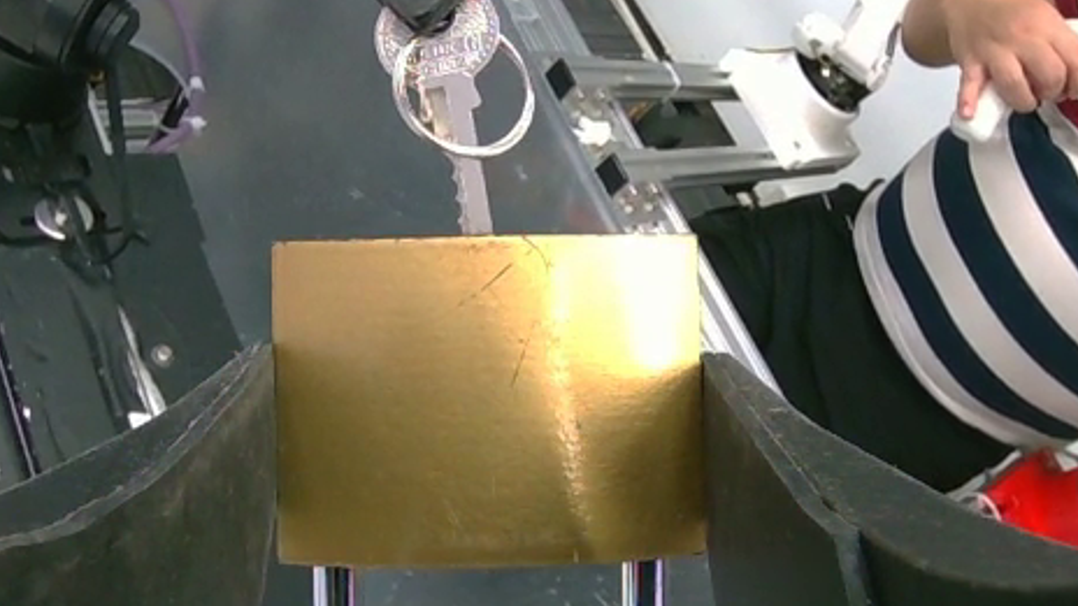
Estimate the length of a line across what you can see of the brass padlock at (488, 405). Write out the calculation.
Physical size ~ 4.8 cm
Opposite edges: (484, 237), (492, 564)
Size in the image = sqrt((492 - 484)**2 + (564 - 237)**2) = 327 px
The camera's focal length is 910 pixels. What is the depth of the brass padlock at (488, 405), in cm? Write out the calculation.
Distance = focal length * physical size / size in the image = 910 * 4.8 / 327 = 13.4 cm
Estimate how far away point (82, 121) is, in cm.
54.4
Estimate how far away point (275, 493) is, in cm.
13.0
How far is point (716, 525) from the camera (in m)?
0.127
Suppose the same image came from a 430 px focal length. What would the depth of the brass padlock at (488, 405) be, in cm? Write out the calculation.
Distance = focal length * physical size / size in the image = 430 * 4.8 / 327 = 6.3 cm
